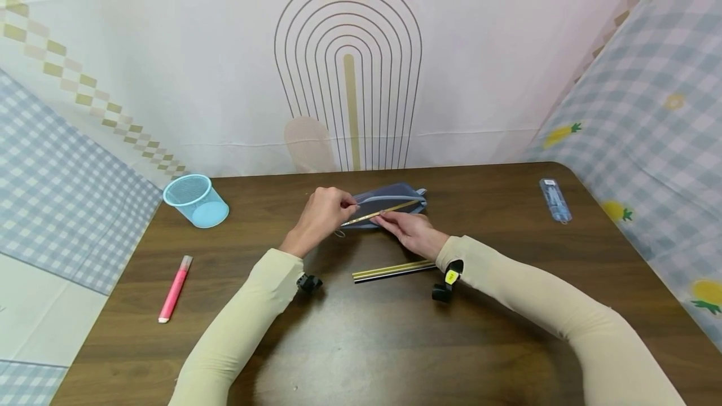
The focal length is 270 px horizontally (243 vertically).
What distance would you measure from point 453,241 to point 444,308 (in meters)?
0.141

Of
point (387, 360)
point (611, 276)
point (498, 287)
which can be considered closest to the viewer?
point (498, 287)

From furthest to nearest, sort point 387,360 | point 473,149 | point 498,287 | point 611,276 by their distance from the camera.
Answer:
point 473,149 → point 611,276 → point 387,360 → point 498,287

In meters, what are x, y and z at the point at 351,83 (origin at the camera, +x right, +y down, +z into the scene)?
(-0.013, -0.241, 0.489)

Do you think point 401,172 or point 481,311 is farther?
point 401,172

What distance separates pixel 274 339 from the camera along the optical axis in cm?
44.2

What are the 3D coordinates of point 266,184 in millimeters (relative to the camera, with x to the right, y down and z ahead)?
(-227, -52, 663)

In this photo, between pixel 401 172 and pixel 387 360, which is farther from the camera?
pixel 401 172

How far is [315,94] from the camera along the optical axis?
50.5 centimetres

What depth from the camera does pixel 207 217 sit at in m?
0.594

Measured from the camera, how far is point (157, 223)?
60.1cm

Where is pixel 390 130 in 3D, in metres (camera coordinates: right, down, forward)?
(0.069, -0.175, 0.582)

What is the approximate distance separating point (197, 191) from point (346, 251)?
1.098 ft

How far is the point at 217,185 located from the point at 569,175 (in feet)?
2.840

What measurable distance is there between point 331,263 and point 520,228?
397 mm

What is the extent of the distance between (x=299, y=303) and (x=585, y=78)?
68.1 centimetres

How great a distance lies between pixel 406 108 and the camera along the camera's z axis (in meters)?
0.531

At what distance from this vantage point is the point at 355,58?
17.73 inches

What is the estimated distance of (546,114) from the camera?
1.851 ft

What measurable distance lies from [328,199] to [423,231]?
167 mm

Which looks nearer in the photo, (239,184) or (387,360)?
(387,360)

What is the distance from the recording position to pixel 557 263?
0.513 meters

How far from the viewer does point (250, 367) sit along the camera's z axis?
0.414 m
